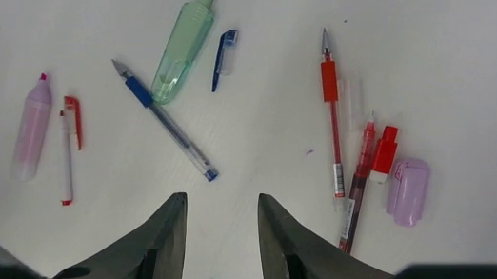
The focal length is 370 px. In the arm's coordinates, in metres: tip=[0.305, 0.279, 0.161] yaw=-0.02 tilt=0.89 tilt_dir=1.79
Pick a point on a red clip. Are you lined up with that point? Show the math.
Red clip: pixel (70, 102)
Going straight down, the gripper lands at: (278, 175)
Offset right in the picture ~ -0.188 m
Offset up in the picture ~ 0.065 m
Picture right, in the arm's axes = (cos(yaw), sin(yaw)) = (cos(-0.02), sin(-0.02)) = (1.000, -0.020)
Picture up, in the arm's axes = (-sin(yaw), cos(yaw)) = (0.020, 1.000)
Move = offset right * picture right + offset up * picture up = -0.188 * (1.000, -0.020) + 0.065 * (0.020, 1.000) = (-0.187, 0.069) m
Goal = tip + move = (0.305, 0.279) + (-0.187, 0.069) = (0.118, 0.348) m
Distance to move = sqrt((-0.187)**2 + 0.069**2) = 0.199 m
Lined up (within 0.02 m)? 0.199 >= 0.02, so no
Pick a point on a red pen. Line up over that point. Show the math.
Red pen: pixel (328, 65)
Going straight down, the gripper lands at: (278, 175)
Offset right in the picture ~ 0.039 m
Offset up in the picture ~ 0.082 m
Picture right, in the arm's axes = (cos(yaw), sin(yaw)) = (cos(-0.02), sin(-0.02)) = (1.000, -0.020)
Picture up, in the arm's axes = (-sin(yaw), cos(yaw)) = (0.020, 1.000)
Move = offset right * picture right + offset up * picture up = 0.039 * (1.000, -0.020) + 0.082 * (0.020, 1.000) = (0.041, 0.081) m
Goal = tip + move = (0.305, 0.279) + (0.041, 0.081) = (0.346, 0.360) m
Distance to move = sqrt(0.041**2 + 0.081**2) = 0.091 m
Lined up before moving (within 0.02 m)? 0.091 >= 0.02, so no
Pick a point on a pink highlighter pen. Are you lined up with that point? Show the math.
Pink highlighter pen: pixel (38, 102)
Going straight down, the gripper lands at: (278, 175)
Offset right in the picture ~ -0.217 m
Offset up in the picture ~ 0.066 m
Picture right, in the arm's axes = (cos(yaw), sin(yaw)) = (cos(-0.02), sin(-0.02)) = (1.000, -0.020)
Picture up, in the arm's axes = (-sin(yaw), cos(yaw)) = (0.020, 1.000)
Move = offset right * picture right + offset up * picture up = -0.217 * (1.000, -0.020) + 0.066 * (0.020, 1.000) = (-0.216, 0.070) m
Goal = tip + move = (0.305, 0.279) + (-0.216, 0.070) = (0.089, 0.349) m
Distance to move = sqrt((-0.216)**2 + 0.070**2) = 0.227 m
Lined up (within 0.02 m)? 0.227 >= 0.02, so no
